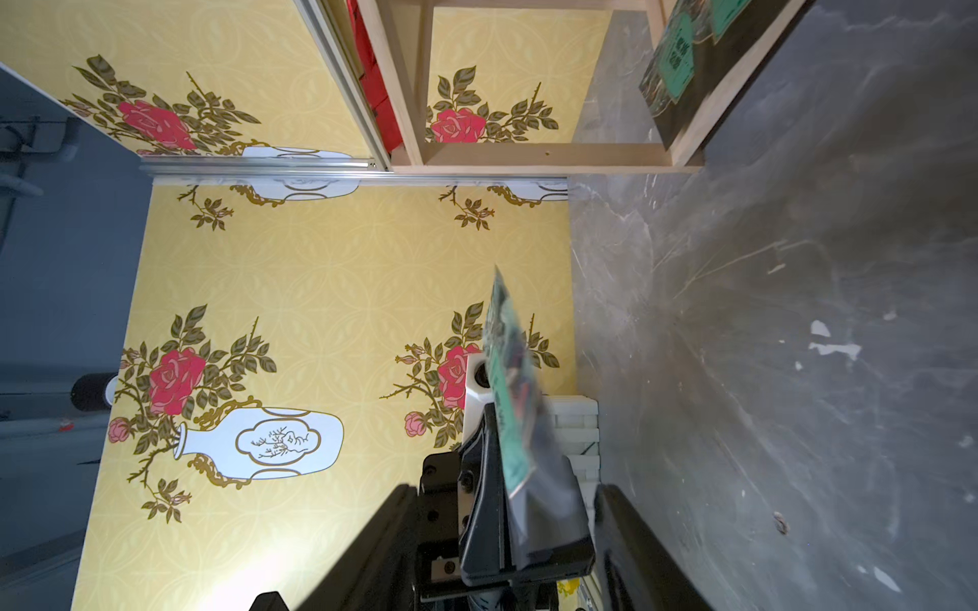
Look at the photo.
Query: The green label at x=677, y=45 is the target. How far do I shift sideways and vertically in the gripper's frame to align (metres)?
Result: right 0.120 metres and up 0.133 metres
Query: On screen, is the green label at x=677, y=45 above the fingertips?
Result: yes
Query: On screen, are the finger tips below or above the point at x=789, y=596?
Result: above
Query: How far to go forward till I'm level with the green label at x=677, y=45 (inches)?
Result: around 8.9 inches
